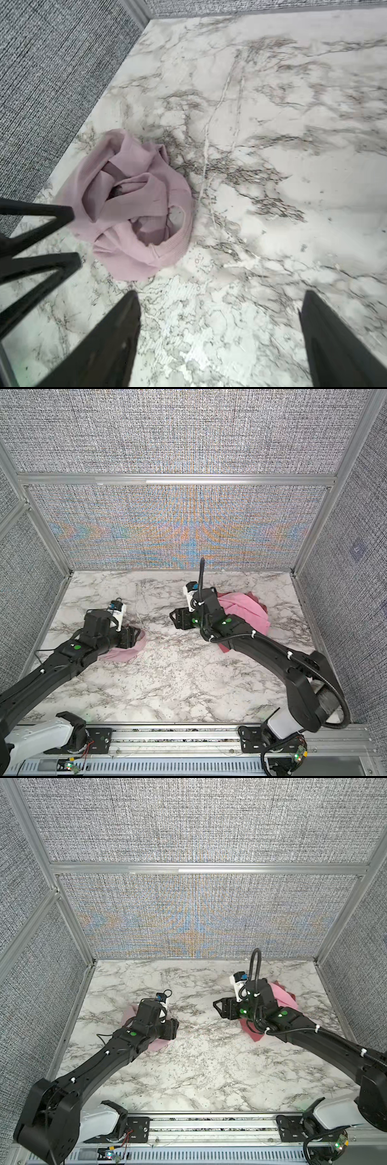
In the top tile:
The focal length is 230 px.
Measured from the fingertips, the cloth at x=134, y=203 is 25.5 centimeters away.
